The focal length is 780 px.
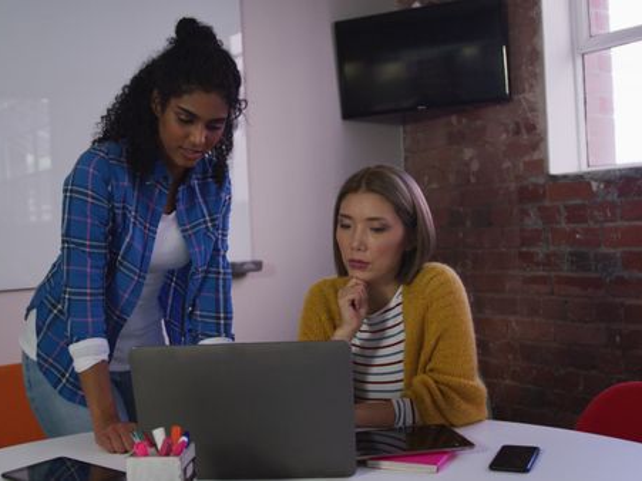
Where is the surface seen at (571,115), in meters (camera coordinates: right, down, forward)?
(0.95, -0.47, 3.04)

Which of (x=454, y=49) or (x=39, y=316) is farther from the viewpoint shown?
(x=454, y=49)

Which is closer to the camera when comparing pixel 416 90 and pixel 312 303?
pixel 312 303

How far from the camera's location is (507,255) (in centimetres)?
313

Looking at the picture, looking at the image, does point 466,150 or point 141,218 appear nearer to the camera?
point 141,218

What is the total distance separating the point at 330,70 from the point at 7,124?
4.93 ft

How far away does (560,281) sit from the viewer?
2924 millimetres

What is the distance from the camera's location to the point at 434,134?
3458mm

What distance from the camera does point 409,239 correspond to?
175 centimetres

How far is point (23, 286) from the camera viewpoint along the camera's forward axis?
2506mm

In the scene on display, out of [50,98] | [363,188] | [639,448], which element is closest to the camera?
[639,448]

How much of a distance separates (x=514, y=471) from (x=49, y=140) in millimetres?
1969

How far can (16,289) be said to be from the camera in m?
2.49

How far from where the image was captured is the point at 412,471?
3.77 ft

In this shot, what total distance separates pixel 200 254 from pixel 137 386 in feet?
1.60

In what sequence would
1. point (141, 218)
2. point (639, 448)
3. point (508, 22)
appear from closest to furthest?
point (639, 448) < point (141, 218) < point (508, 22)

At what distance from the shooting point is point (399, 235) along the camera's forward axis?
1735 millimetres

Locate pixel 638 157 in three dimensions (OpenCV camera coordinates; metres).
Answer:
(1.14, -0.30, 2.89)

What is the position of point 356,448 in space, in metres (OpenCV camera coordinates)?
(0.05, 0.32, 1.20)

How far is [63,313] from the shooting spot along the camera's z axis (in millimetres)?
1492

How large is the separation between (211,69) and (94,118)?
1.37 m

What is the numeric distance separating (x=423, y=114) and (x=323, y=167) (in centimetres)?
50

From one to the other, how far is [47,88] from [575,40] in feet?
6.38
